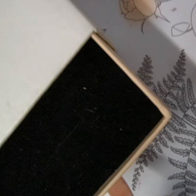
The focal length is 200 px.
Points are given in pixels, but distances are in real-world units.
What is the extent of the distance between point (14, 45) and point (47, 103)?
0.084 feet

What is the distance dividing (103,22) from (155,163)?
0.256 feet

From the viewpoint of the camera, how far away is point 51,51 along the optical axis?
85mm

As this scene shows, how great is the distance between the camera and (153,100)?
3.07 inches

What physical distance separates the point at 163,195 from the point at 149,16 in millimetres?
94

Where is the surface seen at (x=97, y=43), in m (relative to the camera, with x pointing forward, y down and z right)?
(0.083, -0.019, 0.001)

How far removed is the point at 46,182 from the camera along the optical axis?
105 millimetres

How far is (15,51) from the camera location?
0.292ft

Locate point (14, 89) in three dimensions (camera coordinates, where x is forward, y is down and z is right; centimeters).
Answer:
(9.0, -0.2, -3.1)

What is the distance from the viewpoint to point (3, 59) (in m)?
0.091

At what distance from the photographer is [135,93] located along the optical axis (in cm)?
9.1

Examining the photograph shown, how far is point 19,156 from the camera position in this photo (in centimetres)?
10.7

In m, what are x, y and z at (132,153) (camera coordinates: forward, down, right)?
(0.088, 0.023, 0.016)

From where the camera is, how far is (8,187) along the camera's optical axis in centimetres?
10.9

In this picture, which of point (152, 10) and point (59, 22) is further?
point (152, 10)

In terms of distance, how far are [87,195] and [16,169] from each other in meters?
0.036

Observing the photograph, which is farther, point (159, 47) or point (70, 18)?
point (159, 47)

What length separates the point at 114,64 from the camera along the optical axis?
0.303 feet

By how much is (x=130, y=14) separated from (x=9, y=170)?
0.311 ft

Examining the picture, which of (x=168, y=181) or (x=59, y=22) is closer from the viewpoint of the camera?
(x=59, y=22)

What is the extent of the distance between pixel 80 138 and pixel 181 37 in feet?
0.234
